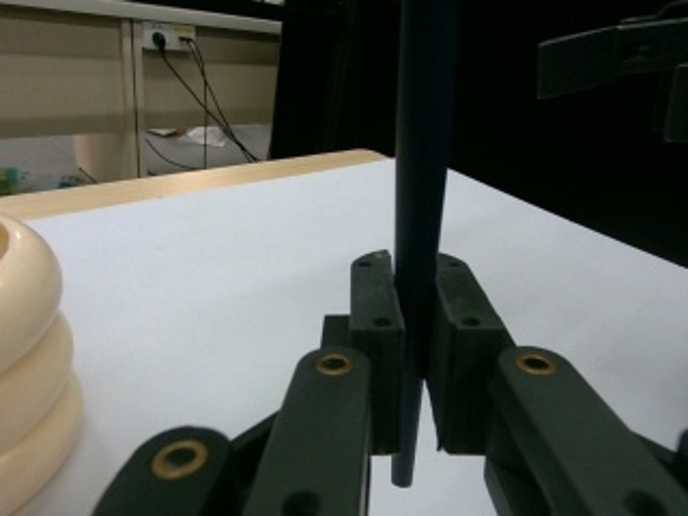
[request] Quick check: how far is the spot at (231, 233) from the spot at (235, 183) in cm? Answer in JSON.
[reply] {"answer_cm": 15.6}
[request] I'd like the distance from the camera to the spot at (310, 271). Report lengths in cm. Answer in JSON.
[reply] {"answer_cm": 37.2}
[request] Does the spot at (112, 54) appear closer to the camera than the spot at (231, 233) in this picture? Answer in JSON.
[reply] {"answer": false}
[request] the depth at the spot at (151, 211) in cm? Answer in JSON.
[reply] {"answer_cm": 41.6}
